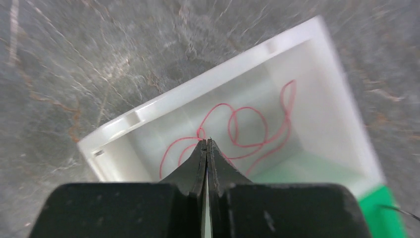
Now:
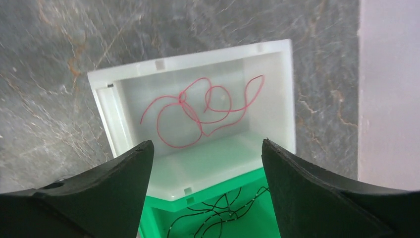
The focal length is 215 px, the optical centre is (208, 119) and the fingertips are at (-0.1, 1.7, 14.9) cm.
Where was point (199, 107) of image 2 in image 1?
[224, 141]
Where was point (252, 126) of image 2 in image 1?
[305, 144]
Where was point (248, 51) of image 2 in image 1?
[255, 56]
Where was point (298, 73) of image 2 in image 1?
[355, 55]
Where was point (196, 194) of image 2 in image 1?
out of view
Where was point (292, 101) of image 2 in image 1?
[350, 98]
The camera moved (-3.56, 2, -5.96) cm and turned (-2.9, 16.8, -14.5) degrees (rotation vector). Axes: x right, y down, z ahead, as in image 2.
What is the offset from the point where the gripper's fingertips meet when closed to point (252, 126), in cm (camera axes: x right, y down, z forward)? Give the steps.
In image 1: (305, 144)
Lens distortion: small
With the camera's turn undone = (305, 144) rotated by (2.9, -16.8, 14.5) degrees = (229, 146)
Parallax in x = 229 - 252 = -23 px
Pixels from centre = 229 - 208 = 21 px
Depth = (focal length * move right - pixels from centre * move ahead) / parallax = (215 * (-3.56) - 21 * (-5.96)) / (-23) = (-765.4 - (-125.16)) / (-23) = -640.24 / (-23) = 27.8 cm
Right of the camera = (x - centre x) * depth / focal length = (252 - 208) * 27.8 / 215 = 5.7 cm
Down from the camera = (y - centre y) * depth / focal length = (126 - 119) * 27.8 / 215 = 0.9 cm
Offset = (right, down, depth) - fingertips = (5.7, 0.9, 27.8) - (-0.1, 1.7, 14.9) = (5.8, -0.8, 12.9) cm
Would closing now pinch that exact spot? no
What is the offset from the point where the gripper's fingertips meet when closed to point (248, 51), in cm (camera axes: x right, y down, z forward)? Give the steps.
In image 1: (255, 56)
Lens distortion: small
With the camera's turn undone = (255, 56) rotated by (2.9, -16.8, 14.5) degrees = (207, 52)
Parallax in x = 207 - 248 = -41 px
Pixels from centre = 207 - 208 = -1 px
Depth = (focal length * move right - pixels from centre * move ahead) / parallax = (215 * (-3.56) - (-1) * (-5.96)) / (-41) = (-765.4 - 5.96) / (-41) = -771.36 / (-41) = 18.8 cm
Right of the camera = (x - centre x) * depth / focal length = (248 - 208) * 18.8 / 215 = 3.5 cm
Down from the camera = (y - centre y) * depth / focal length = (51 - 119) * 18.8 / 215 = -5.9 cm
Offset = (right, down, depth) - fingertips = (3.5, -5.9, 18.8) - (-0.1, 1.7, 14.9) = (3.6, -7.6, 3.9) cm
Would closing now pinch that exact spot? no
